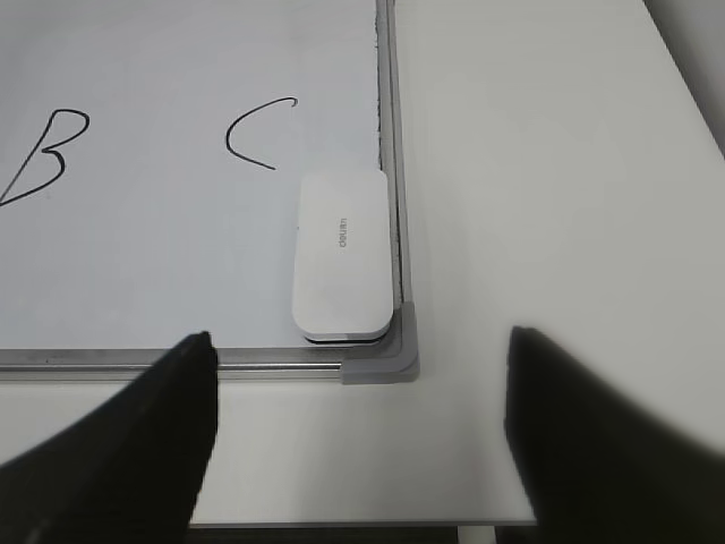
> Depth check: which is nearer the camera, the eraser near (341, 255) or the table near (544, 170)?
eraser
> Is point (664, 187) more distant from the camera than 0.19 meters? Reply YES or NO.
YES
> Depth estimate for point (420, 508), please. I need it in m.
0.296
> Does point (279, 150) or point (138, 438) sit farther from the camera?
point (279, 150)
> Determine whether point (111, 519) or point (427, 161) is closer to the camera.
point (111, 519)
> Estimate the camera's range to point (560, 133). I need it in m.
0.451
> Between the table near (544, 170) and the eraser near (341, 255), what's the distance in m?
0.185
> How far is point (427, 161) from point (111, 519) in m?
0.387
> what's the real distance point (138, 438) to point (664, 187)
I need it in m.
0.425
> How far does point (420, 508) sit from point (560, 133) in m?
0.306
